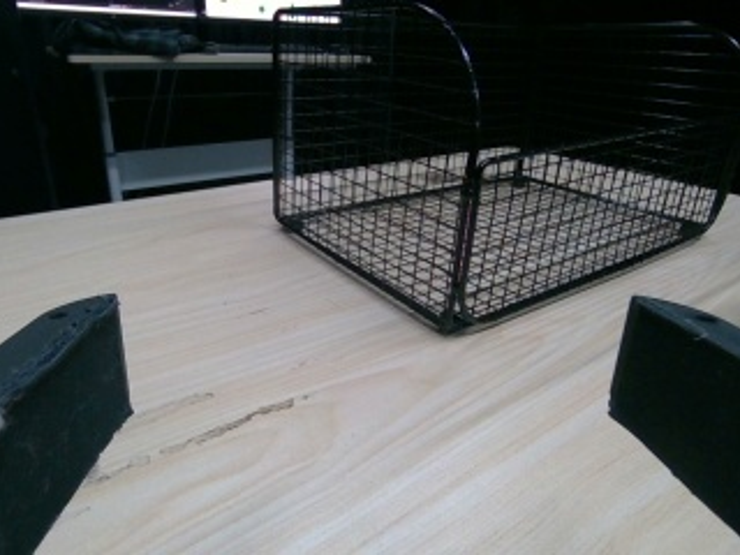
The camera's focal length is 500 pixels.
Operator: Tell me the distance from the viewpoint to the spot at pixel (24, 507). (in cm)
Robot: 5.7 cm.
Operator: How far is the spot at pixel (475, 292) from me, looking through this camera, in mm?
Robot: 319 mm.
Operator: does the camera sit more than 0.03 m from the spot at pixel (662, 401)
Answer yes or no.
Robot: Yes.
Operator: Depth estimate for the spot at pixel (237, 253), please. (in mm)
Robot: 373 mm.
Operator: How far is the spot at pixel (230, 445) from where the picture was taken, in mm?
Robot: 200 mm.
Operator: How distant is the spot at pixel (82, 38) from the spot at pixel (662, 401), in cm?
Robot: 178.1 cm.
